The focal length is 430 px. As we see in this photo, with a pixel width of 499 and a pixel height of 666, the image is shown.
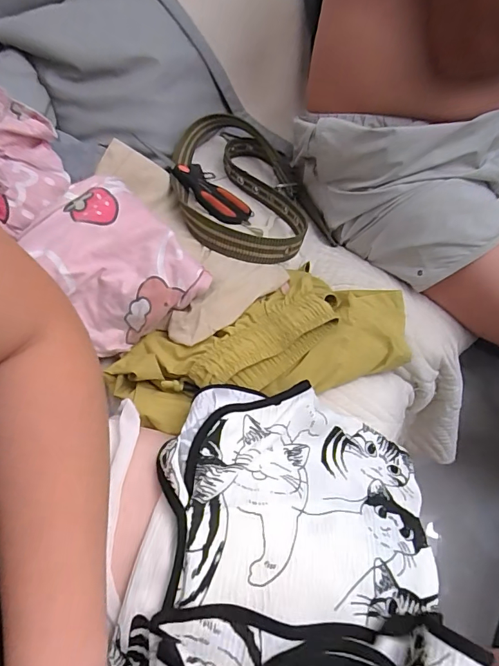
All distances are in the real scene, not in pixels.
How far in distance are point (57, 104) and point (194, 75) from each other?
22.0 cm

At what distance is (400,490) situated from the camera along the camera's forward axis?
41.5 centimetres

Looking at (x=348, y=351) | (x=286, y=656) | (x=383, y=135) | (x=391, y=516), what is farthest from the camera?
(x=383, y=135)

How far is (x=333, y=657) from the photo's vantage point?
30.2 cm

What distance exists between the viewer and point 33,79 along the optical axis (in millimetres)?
647

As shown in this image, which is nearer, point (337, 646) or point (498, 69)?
point (337, 646)

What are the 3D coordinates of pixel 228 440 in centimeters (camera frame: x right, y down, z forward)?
(-1.7, 9.1, 37.2)

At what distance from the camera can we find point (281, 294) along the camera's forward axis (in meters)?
0.535

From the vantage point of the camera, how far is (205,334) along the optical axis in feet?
1.570

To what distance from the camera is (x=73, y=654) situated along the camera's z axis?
0.769ft

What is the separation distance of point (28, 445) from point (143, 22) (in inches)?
26.40

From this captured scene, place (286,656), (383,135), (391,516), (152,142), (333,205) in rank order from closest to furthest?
(286,656) < (391,516) < (383,135) < (333,205) < (152,142)

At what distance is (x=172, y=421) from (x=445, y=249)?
1.284 ft

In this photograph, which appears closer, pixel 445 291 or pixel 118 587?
pixel 118 587

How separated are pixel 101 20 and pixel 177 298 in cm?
48.3

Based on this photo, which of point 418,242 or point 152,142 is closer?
point 418,242

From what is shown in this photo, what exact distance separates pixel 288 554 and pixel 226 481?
2.82 inches

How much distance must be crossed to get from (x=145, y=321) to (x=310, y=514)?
25.7 cm

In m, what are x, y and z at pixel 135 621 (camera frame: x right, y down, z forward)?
(-0.079, 0.200, 0.306)

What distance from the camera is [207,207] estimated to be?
635 mm

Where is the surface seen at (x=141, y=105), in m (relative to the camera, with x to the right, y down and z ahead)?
(-0.166, -0.352, 0.669)

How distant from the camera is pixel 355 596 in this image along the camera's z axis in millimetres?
330

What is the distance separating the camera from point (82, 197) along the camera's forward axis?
48.7 centimetres
